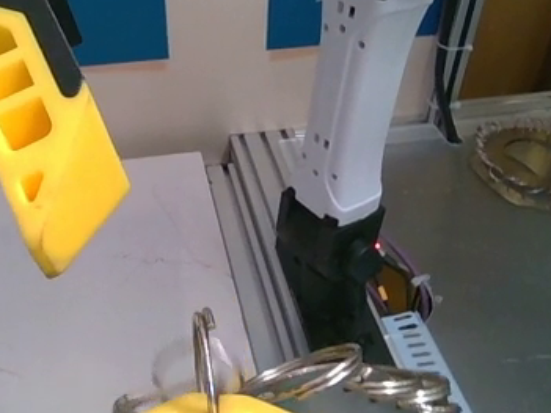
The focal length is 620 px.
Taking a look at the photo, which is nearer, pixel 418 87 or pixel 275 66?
pixel 275 66

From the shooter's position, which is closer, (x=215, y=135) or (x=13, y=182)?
(x=13, y=182)

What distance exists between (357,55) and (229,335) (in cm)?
30.2

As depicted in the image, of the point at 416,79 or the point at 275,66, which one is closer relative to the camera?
the point at 275,66

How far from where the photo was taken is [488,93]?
1174mm

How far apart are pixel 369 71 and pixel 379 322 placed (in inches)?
11.05

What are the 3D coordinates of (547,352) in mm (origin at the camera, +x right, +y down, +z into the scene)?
(254, 138, 611)

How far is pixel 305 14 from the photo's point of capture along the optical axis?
76.8 centimetres

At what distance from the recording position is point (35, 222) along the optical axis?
119mm

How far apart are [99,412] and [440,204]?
461 millimetres

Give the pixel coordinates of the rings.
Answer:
(396, 393)

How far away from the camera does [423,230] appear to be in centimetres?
73.1

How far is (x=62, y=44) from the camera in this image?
0.133 metres

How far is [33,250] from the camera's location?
4.70 inches

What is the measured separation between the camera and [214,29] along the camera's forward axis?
74.9 cm

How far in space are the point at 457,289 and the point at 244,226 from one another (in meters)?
0.242

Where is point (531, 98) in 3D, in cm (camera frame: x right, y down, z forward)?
(37.7, -16.1, 95.7)

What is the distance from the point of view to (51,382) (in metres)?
0.546
